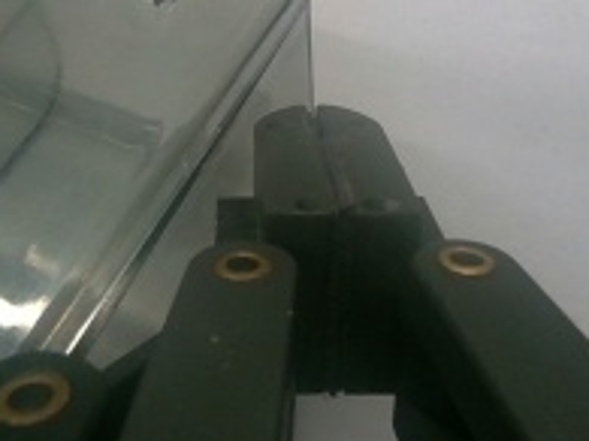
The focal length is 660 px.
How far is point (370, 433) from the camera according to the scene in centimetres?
11.0

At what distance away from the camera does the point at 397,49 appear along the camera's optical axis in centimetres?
15.2

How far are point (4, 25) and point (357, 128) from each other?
0.370 feet

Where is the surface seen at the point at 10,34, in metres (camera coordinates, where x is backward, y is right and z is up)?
(-0.164, -0.074, 0.048)

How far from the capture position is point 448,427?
6.9 centimetres

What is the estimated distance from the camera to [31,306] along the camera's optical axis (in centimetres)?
12.5

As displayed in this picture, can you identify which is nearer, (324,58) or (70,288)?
(70,288)

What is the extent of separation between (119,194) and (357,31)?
69 mm

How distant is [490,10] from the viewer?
6.19 inches

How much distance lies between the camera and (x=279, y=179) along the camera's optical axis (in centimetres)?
8.8

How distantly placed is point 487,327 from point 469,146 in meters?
0.080

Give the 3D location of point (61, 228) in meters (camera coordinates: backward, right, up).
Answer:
(-0.134, -0.048, -0.001)

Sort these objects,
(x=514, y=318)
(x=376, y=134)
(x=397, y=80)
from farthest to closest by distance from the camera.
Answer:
(x=397, y=80), (x=376, y=134), (x=514, y=318)

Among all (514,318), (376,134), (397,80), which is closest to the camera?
(514,318)

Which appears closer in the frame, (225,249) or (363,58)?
(225,249)

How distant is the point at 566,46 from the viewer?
15.0 cm

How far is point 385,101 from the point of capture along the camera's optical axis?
5.72 inches

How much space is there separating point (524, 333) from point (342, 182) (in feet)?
0.108

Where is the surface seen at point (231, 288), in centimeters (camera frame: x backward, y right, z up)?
(-7.0, -0.7, -0.7)

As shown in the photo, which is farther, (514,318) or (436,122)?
(436,122)

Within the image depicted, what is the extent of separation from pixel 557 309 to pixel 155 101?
0.108 m

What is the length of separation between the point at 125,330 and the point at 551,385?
0.076 meters

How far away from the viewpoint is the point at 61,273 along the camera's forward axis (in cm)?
12.9
